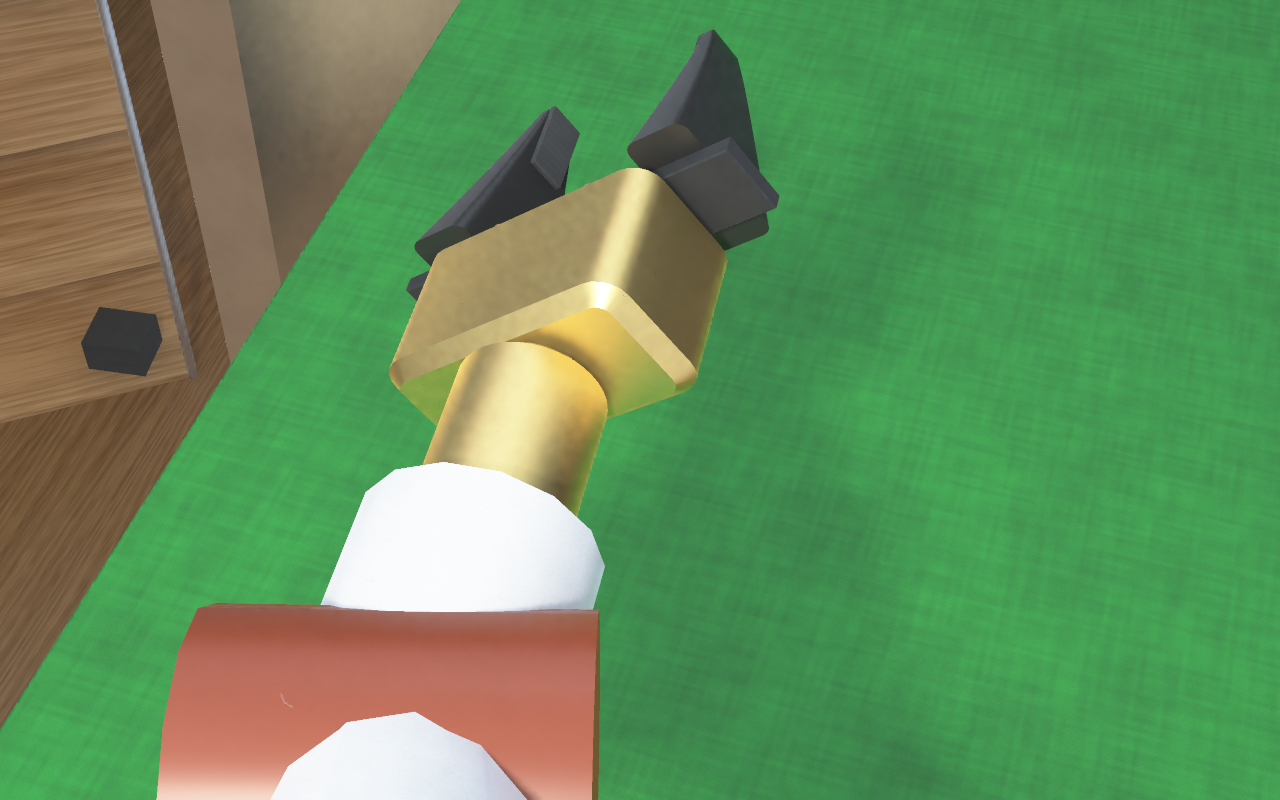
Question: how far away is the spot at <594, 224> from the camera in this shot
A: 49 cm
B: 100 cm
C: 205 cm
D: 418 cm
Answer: A

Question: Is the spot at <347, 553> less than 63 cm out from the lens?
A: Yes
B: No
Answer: A

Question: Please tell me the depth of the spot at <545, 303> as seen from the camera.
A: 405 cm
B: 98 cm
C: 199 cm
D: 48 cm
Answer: D

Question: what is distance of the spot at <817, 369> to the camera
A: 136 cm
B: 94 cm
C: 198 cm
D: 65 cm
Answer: B

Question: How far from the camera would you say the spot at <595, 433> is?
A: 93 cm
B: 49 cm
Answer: B

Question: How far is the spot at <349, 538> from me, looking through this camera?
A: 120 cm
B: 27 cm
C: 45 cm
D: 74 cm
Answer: C

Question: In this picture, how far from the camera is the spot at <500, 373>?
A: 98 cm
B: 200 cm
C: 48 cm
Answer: C

